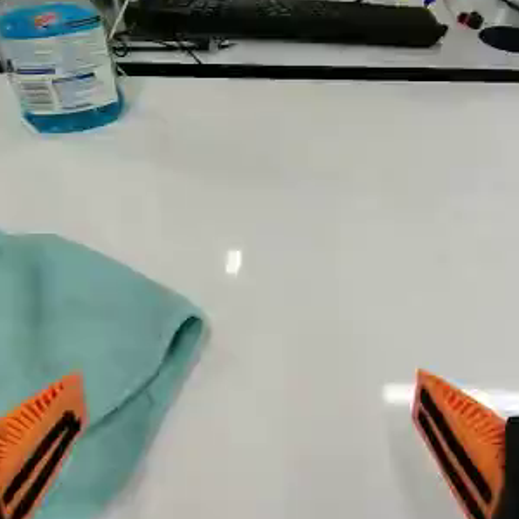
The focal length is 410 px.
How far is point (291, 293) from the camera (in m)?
0.317
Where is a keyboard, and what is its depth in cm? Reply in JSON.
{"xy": [172, 14], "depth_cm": 57.0}
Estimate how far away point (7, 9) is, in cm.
36.9
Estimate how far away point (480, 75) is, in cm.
54.4
